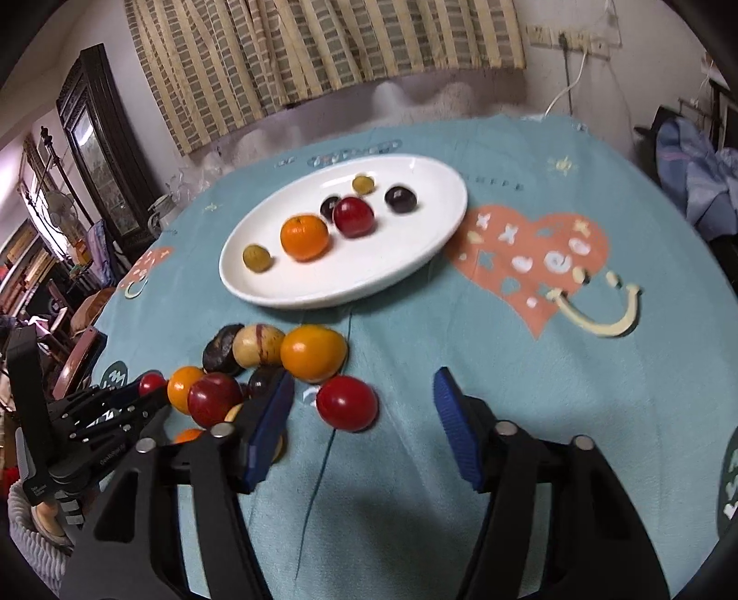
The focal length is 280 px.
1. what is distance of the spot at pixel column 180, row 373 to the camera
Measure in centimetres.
Approximately 18.0 cm.
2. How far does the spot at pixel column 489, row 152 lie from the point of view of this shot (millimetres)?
Its depth is about 327 mm.
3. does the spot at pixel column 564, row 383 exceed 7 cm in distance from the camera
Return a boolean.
True
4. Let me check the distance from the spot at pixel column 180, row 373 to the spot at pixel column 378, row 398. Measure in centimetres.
roughly 15.2 cm
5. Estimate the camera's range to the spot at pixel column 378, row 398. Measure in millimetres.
Somewhere near 159 mm.
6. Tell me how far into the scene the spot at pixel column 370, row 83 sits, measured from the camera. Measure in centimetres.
About 78.7 cm.
